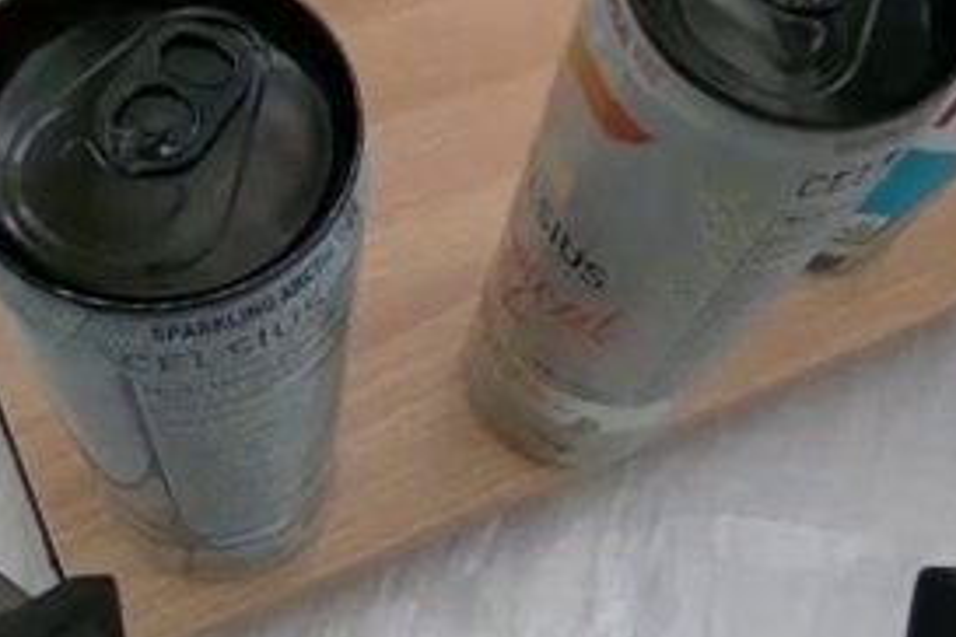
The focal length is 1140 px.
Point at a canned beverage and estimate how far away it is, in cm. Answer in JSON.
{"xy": [775, 33], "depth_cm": 16.1}
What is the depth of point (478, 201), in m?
0.32
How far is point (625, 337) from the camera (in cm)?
22.9
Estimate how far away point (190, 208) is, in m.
0.14
